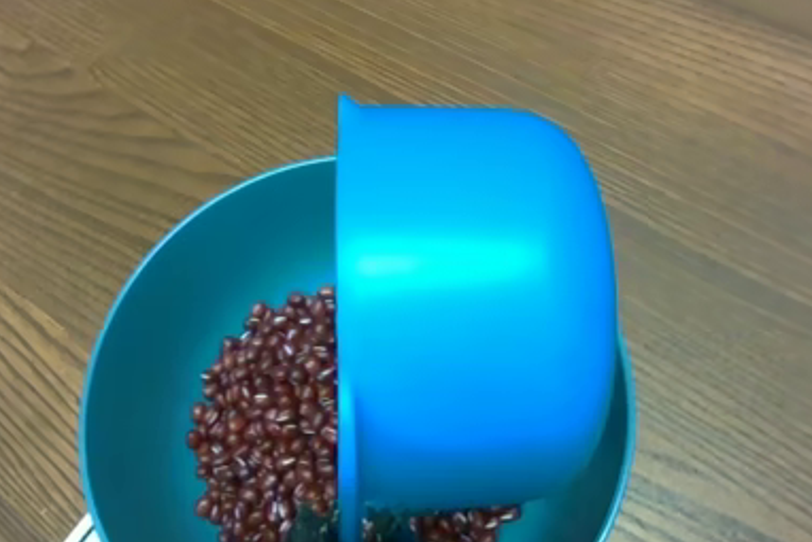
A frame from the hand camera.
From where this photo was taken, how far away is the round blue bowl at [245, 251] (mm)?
I'd estimate 261 mm.
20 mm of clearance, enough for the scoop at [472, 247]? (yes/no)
no
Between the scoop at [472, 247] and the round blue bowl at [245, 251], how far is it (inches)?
Straight line: 6.5 in.
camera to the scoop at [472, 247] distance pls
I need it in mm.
About 108 mm from the camera.
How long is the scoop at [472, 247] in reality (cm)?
7.1 cm end to end.
